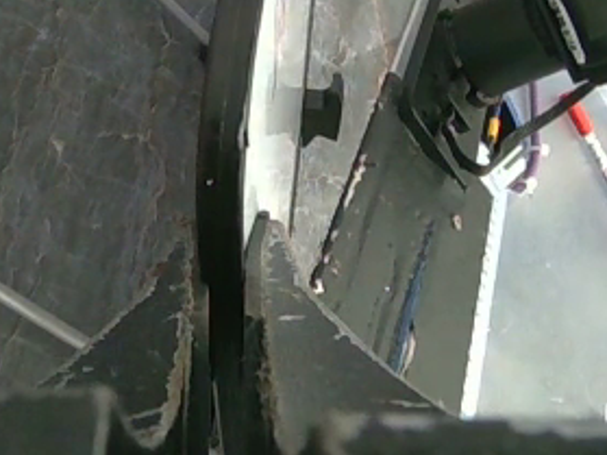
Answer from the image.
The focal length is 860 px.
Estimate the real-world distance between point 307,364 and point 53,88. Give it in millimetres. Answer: Approximately 226 millimetres.
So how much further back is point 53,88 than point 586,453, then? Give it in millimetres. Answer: Approximately 252 millimetres.
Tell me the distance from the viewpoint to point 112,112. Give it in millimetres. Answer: Approximately 304 millimetres.
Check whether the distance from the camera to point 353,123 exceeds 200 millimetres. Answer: Yes.
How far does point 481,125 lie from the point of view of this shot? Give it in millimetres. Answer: Approximately 557 millimetres.
